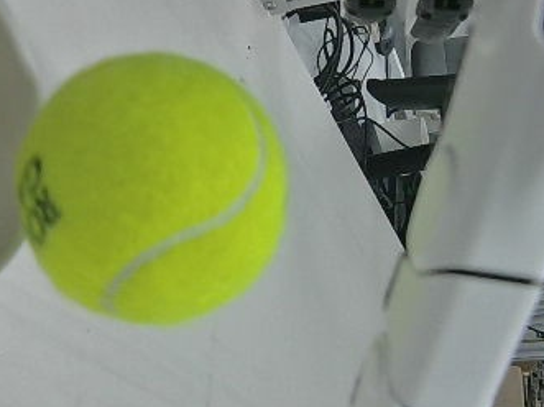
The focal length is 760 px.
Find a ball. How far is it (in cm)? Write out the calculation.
Location: (153, 163)
Endpoints: (17, 188), (285, 188)
Span in the image = 285 - 17 = 268 px
Physical span: about 5.8 cm
Depth = focal length * physical span / span in the image = 760 * 5.8 / 268 = 16.4 cm
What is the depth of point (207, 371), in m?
0.502
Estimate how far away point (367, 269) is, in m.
0.949
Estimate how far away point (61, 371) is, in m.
0.358
